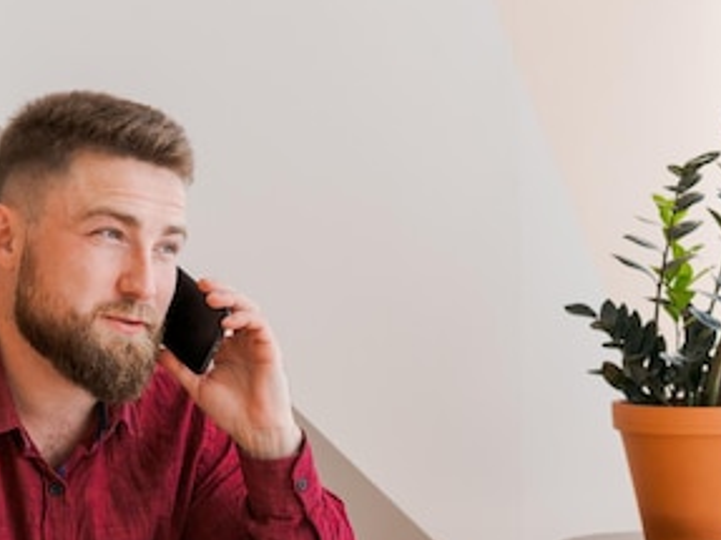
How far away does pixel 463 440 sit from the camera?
12.8 ft

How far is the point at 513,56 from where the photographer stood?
12.8ft

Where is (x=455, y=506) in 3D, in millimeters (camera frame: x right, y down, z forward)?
(201, 496, 3895)

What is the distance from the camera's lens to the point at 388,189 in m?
3.80

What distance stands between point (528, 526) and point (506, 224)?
65 cm

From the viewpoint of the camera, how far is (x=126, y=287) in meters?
2.16

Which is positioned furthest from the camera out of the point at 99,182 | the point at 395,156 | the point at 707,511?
the point at 395,156

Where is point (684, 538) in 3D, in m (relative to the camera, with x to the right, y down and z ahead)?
(0.56, 0.46, 3.19)

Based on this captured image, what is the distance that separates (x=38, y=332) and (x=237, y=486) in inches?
14.4

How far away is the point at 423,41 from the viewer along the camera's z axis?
383cm

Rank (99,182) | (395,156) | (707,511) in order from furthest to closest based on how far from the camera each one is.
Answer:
(395,156), (707,511), (99,182)

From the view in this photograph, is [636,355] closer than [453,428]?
Yes

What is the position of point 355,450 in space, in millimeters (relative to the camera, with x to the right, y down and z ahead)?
(-10, 369, 3784)

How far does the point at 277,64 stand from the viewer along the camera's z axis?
3.67 metres

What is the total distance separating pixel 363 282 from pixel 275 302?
199 millimetres

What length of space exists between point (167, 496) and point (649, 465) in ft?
3.80

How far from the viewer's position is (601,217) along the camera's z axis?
13.0 feet

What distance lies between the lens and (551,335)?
3.97 m

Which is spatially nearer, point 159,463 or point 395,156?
point 159,463

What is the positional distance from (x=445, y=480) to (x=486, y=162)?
67 cm

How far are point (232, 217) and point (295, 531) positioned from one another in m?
1.45

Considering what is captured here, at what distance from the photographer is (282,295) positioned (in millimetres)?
3694

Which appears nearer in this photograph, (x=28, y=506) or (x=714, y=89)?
(x=28, y=506)
